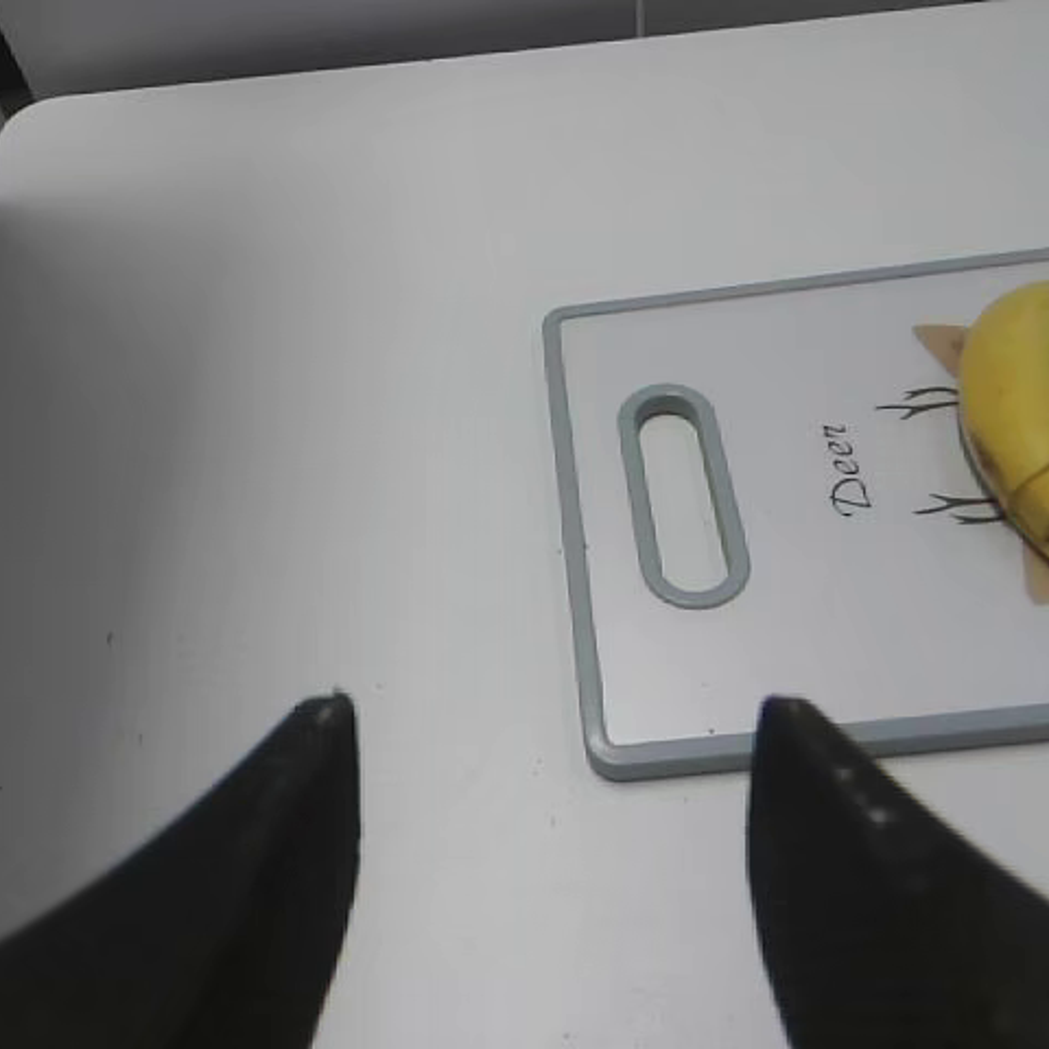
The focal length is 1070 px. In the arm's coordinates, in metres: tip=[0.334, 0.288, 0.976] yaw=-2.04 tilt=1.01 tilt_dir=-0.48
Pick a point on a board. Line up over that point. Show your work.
Board: at (873, 591)
Spot straight below the gripper: below the picture
Error right in the picture ≈ 0.120 m
Error up in the picture ≈ 0.157 m
Picture right, in the arm's axes = (cos(yaw), sin(yaw)) = (cos(-2.04), sin(-2.04)) = (-0.452, -0.892)
Picture up, in the arm's axes = (-sin(yaw), cos(yaw)) = (0.892, -0.452)
Move = error right × picture right + error up × picture up = 0.120 × (-0.452, -0.892) + 0.157 × (0.892, -0.452) = (0.086, -0.178) m
New position = tip + move = (0.334, 0.288) + (0.086, -0.178) = (0.420, 0.110) m
Distance to move = √(0.086² + (-0.178)²) = 0.198 m
Lined up already (within 0.02 m)? 0.198 ≥ 0.02, so no
